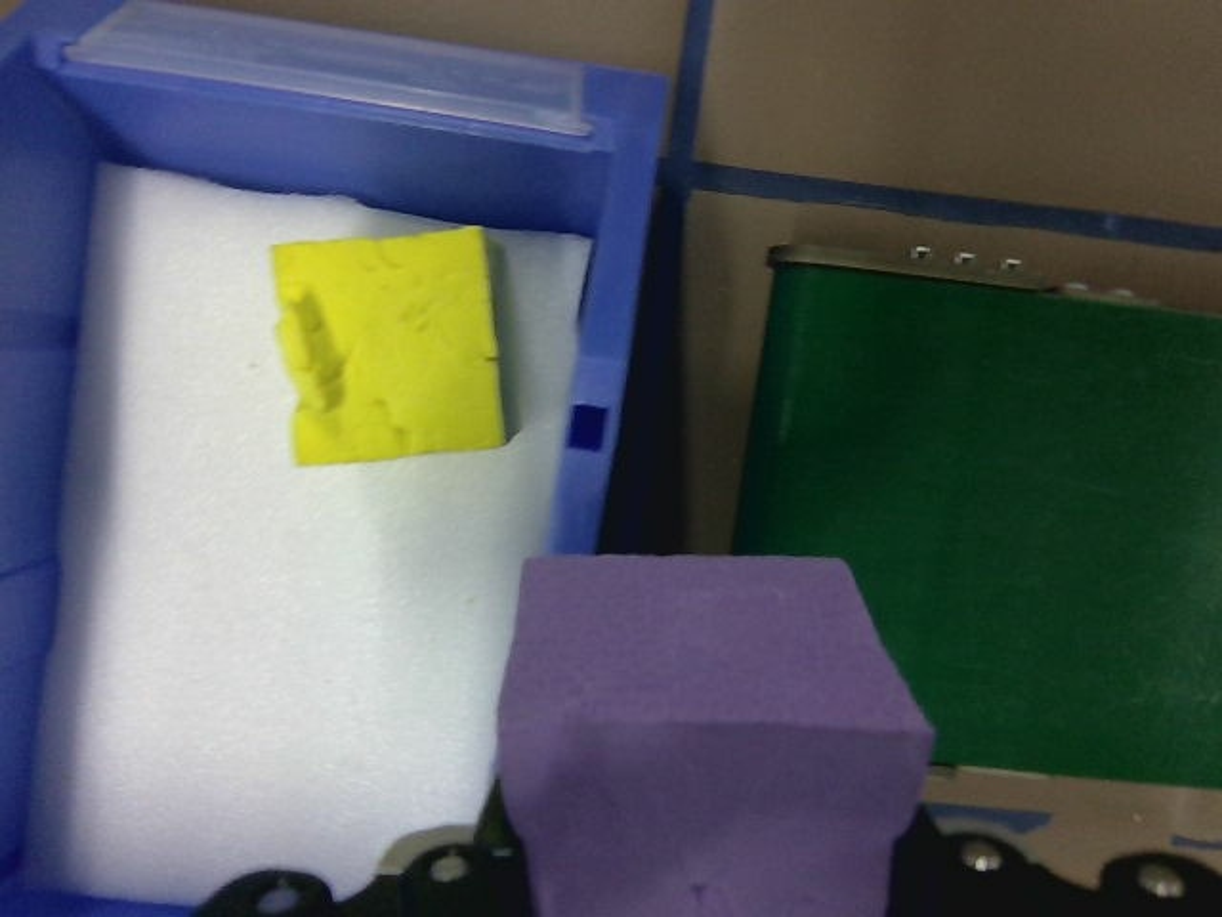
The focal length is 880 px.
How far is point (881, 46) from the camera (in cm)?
32.4
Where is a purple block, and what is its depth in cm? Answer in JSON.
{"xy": [718, 740], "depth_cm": 10.8}
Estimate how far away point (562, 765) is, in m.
0.11
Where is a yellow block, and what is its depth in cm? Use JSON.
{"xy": [388, 335], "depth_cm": 24.2}
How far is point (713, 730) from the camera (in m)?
0.11
